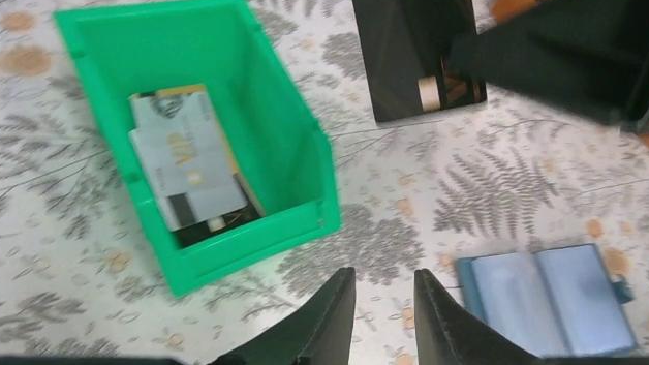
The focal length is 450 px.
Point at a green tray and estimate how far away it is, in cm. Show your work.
Pixel: (147, 47)
Edge pixels: (158, 3), (265, 258)
Size in pixels = sqrt((265 - 158)^2 + (258 - 3)^2) = 277 px
Actual size: about 18.3 cm
Depth = focal length * actual size / size in pixels = 450 * 18.3 / 277 = 29.7 cm
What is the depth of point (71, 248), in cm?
28.2
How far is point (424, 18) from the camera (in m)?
0.198
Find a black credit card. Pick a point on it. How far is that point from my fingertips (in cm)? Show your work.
Where the fingertips would meet: pixel (385, 278), depth: about 14.9 cm
Black credit card: pixel (412, 2), depth: about 19.7 cm
Ahead = object depth - fingertip depth = 19.7 - 14.9 = 4.8 cm
Right of the fingertips: about 1.2 cm
Down from the fingertips: about -11.6 cm
Total distance = sqrt(ahead^2 + right^2 + down^2) = sqrt(4.8^2 + 1.2^2 + (-11.6)^2) = 12.6 cm
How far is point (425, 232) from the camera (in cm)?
38.1
